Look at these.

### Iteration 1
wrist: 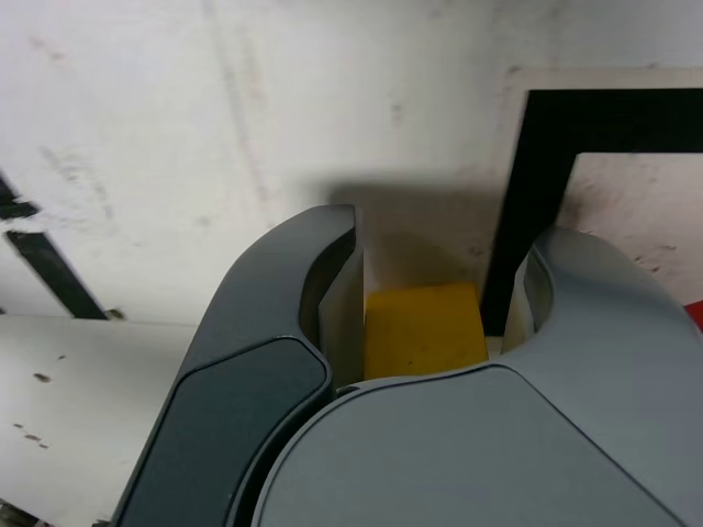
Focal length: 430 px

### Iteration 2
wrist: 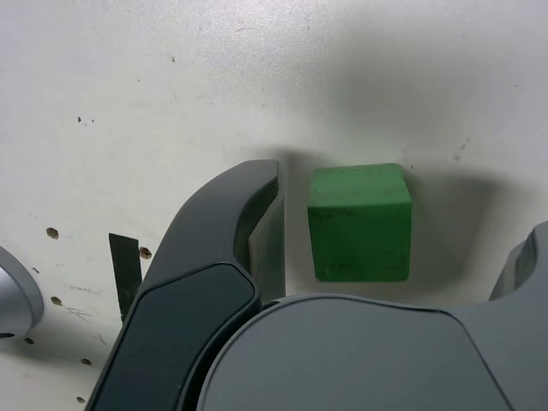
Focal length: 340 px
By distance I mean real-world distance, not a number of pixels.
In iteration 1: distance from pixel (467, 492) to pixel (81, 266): 17.5 centimetres
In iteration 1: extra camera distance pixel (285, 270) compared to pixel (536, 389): 3.1 centimetres
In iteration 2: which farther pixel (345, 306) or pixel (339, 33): pixel (339, 33)
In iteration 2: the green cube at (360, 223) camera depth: 12.3 centimetres
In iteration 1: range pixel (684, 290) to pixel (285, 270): 14.1 centimetres
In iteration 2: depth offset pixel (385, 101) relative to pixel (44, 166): -4.9 centimetres
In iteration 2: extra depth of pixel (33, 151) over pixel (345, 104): 4.2 centimetres
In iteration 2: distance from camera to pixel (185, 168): 17.7 centimetres
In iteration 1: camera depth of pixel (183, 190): 14.0 centimetres
